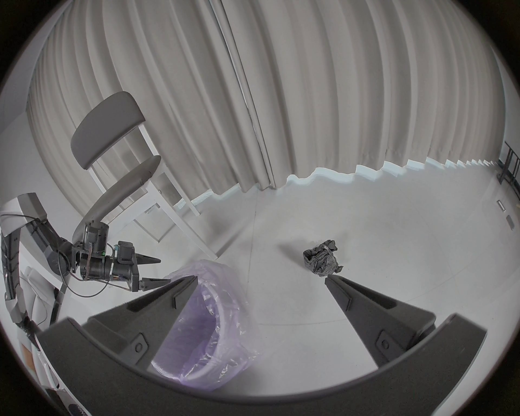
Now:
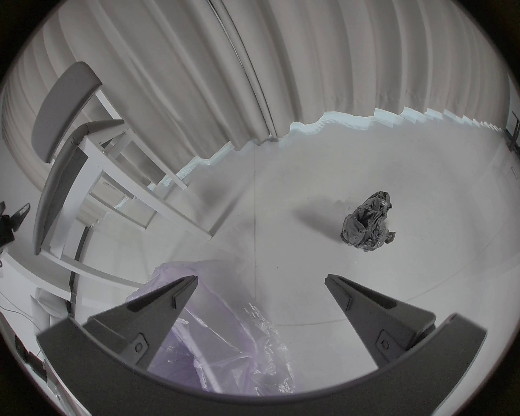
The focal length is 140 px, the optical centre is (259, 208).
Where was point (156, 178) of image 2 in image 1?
[173, 200]
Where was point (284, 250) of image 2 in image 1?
[269, 272]
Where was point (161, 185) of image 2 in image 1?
[176, 206]
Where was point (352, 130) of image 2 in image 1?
[335, 185]
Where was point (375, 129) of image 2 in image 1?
[356, 183]
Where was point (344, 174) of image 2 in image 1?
[320, 222]
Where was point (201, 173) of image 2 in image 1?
[213, 204]
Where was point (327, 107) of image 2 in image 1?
[318, 164]
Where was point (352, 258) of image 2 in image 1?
[315, 282]
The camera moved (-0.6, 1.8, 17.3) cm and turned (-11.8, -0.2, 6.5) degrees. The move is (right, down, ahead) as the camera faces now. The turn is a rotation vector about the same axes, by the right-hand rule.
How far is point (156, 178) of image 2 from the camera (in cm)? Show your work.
Match in image 1: (173, 200)
Lens distortion: too large to triangulate
Depth ~ 77.5 cm
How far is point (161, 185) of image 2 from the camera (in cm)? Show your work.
Match in image 1: (176, 206)
Lens distortion: too large to triangulate
Depth ~ 81.4 cm
